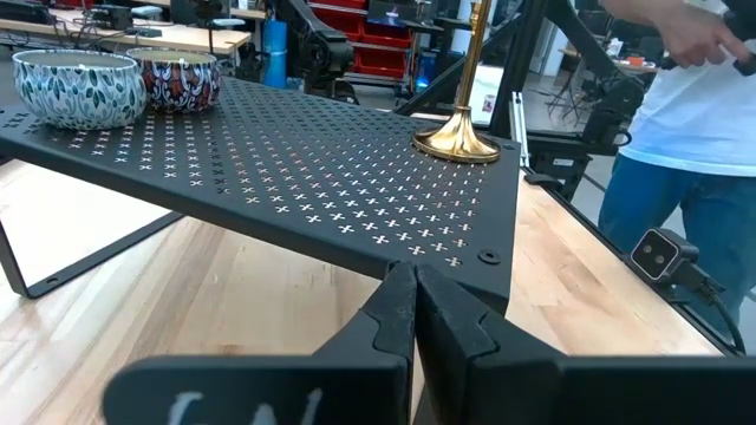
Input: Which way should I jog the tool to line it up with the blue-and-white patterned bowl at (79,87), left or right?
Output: Left
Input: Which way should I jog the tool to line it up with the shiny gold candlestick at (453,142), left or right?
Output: Right
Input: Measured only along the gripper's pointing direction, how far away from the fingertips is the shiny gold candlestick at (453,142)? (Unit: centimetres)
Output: About 16.1 centimetres
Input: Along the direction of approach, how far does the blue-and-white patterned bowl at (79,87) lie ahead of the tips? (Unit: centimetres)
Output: About 12.1 centimetres
